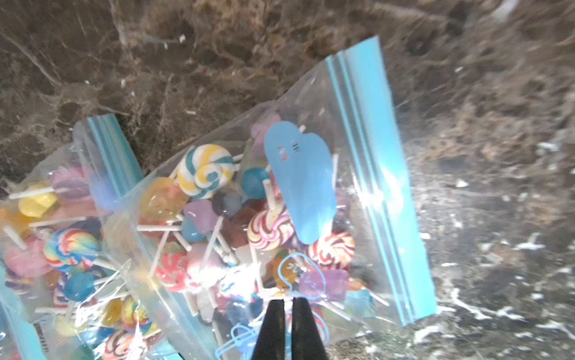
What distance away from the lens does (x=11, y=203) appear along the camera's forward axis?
5.30 inches

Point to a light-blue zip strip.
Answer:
(374, 179)

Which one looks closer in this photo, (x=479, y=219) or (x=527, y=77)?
(x=527, y=77)

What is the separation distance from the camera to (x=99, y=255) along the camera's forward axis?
0.463 feet

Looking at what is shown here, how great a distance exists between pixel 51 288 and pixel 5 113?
9.8cm

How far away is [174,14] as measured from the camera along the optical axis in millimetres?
113

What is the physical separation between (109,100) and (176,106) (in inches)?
1.47

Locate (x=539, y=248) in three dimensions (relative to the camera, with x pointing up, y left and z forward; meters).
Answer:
(-0.035, -0.138, 0.139)

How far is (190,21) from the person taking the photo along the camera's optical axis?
114 millimetres

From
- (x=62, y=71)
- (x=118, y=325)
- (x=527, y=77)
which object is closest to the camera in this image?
(x=527, y=77)

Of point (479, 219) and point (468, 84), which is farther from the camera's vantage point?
point (479, 219)

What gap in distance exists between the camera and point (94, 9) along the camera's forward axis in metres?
0.116

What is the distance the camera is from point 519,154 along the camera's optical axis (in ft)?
0.399

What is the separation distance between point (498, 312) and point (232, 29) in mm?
215

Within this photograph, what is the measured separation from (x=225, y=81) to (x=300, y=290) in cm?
10.7

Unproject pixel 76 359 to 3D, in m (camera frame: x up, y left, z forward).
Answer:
(-0.108, 0.136, 0.165)

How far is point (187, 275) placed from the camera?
5.11 inches

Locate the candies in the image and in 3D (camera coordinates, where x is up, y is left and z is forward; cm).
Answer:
(205, 169), at (0.4, 3.7, 11.4)

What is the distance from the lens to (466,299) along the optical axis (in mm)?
157
